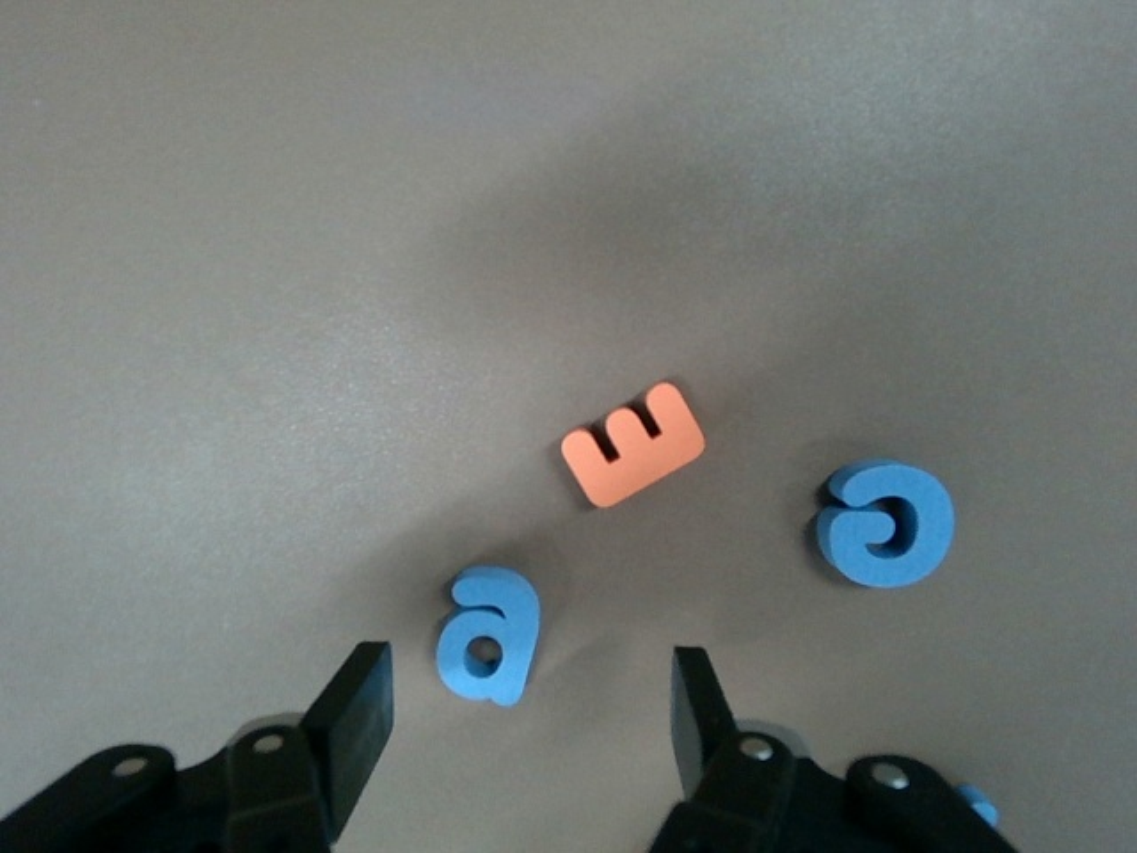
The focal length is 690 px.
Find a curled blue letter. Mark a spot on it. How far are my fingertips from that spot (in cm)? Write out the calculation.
Where the fingertips would meet: pixel (530, 694), depth ≈ 16.4 cm
Curled blue letter: pixel (885, 541), depth ≈ 17.8 cm
Forward = object depth − fingertip depth = 17.8 − 16.4 = 1.4 cm
Right of the fingertips ≈ 9.1 cm
Down from the fingertips ≈ -3.4 cm
Straight-line distance = √(forward² + right² + down²) = √(1.4² + 9.1² + (-3.4)²) = 9.8 cm
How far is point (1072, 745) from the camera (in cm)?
19.0
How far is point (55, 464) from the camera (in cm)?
17.2
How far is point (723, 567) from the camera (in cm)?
18.0
